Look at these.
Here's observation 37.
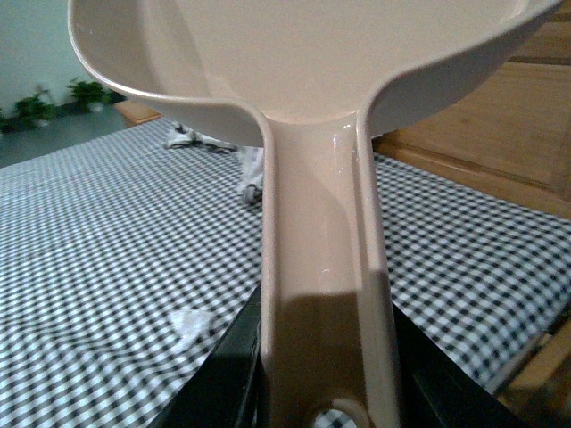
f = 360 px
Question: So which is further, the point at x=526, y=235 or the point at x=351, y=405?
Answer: point at x=526, y=235

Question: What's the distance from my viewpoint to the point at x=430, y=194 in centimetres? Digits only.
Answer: 71.6

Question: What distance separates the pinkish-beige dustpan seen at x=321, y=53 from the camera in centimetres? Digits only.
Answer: 17.3

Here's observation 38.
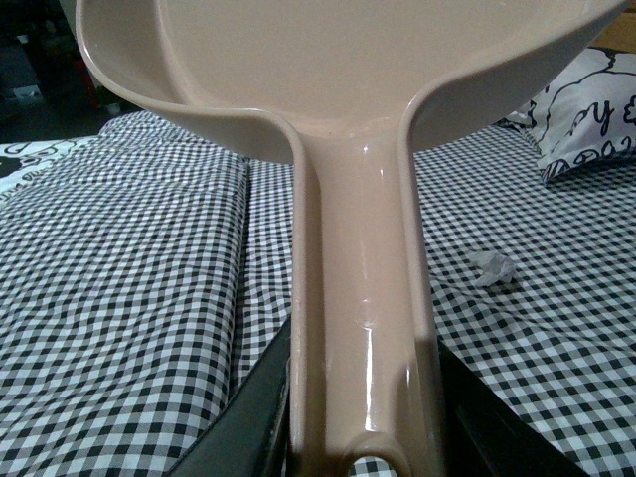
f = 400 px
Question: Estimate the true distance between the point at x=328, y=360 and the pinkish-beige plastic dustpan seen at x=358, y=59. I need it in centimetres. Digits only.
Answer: 13.5

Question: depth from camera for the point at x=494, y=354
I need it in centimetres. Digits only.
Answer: 47.3

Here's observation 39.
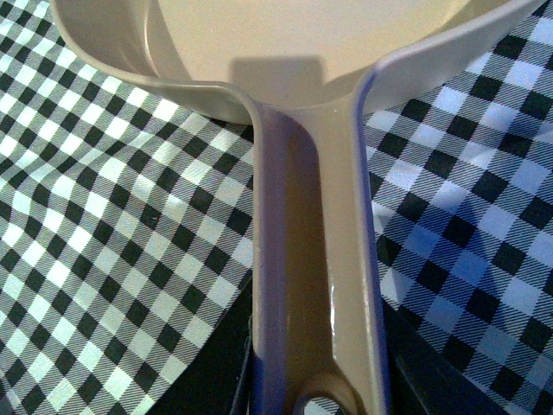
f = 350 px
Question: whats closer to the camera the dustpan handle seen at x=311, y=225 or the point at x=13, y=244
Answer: dustpan handle seen at x=311, y=225

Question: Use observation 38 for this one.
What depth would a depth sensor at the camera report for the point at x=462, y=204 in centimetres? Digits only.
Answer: 77.1

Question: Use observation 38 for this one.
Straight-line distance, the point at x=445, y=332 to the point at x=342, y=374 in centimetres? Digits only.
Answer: 46.6

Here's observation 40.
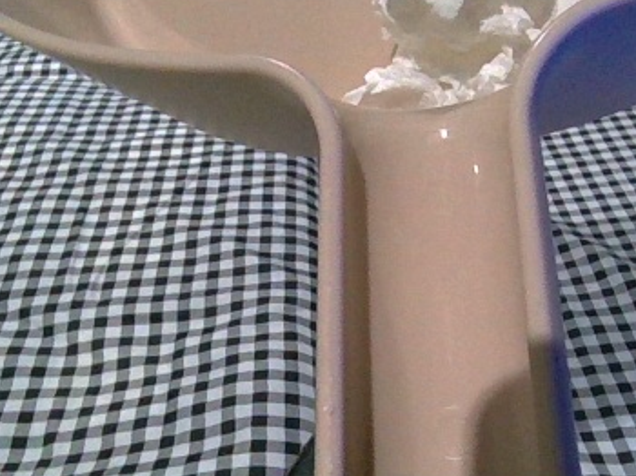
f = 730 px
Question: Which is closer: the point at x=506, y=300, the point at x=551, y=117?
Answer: point at x=506, y=300

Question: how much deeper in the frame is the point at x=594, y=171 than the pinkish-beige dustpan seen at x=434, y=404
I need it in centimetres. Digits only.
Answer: 65.4

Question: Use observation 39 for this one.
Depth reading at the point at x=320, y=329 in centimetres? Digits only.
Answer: 8.5

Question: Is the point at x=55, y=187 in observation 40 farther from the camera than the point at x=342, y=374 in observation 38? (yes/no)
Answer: Yes

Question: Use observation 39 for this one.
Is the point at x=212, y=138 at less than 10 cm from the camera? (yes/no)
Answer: No

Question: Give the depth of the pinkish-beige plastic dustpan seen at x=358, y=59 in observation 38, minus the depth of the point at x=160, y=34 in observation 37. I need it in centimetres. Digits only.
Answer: -2.8

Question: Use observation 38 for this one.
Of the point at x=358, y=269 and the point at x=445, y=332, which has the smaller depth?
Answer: point at x=358, y=269

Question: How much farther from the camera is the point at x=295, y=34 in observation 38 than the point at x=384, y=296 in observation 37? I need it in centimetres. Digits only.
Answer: 10.6

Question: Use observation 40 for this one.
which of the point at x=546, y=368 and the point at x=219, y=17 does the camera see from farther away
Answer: point at x=219, y=17

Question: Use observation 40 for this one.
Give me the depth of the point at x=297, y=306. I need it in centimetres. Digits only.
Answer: 55.6

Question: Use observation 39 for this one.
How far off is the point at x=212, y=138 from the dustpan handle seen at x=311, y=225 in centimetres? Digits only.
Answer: 9.6

